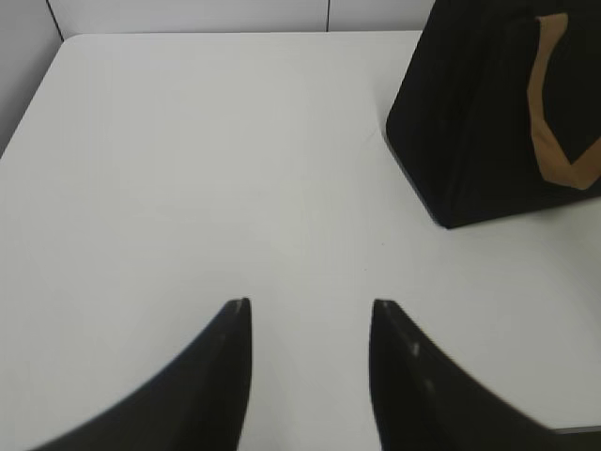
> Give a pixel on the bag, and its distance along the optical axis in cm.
x=488, y=113, 37.5 cm
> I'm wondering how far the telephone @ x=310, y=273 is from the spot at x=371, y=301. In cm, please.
not visible
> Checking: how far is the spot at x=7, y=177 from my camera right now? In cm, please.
47.4 cm
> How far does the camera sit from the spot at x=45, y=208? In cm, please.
44.8 cm
